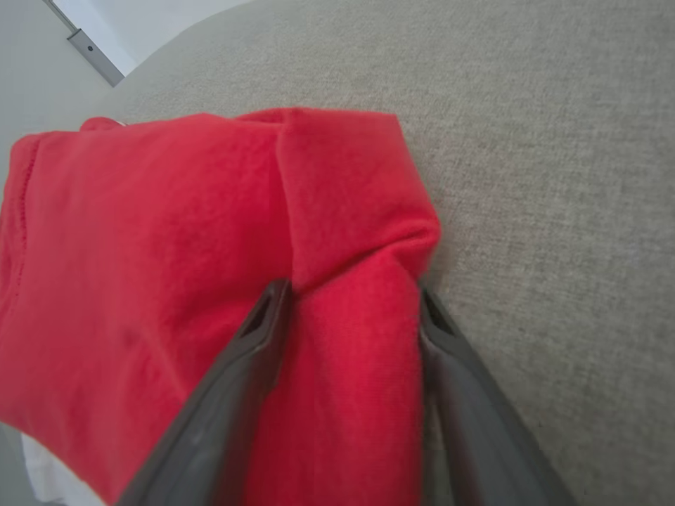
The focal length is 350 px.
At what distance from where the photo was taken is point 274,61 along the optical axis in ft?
0.64

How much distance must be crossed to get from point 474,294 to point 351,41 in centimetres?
14.1

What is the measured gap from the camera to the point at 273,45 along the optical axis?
21.0 cm

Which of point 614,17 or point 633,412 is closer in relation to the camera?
point 633,412

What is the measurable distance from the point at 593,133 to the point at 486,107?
1.26 inches

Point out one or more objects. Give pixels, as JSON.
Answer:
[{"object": "garment", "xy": [155, 245]}]

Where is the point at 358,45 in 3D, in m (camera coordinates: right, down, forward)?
(0.010, -0.094, 0.162)

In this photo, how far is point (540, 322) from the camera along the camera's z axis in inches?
2.73

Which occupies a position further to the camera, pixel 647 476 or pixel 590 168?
pixel 590 168

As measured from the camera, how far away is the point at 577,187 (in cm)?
7.9

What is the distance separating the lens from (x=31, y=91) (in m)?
0.77

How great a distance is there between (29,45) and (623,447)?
1104 millimetres

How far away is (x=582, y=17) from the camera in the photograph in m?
0.10

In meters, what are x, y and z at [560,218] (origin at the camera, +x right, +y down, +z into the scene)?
(0.052, -0.008, 0.078)

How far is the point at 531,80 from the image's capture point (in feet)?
0.33

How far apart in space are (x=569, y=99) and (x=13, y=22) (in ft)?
3.48

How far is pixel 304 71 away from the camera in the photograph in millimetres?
173
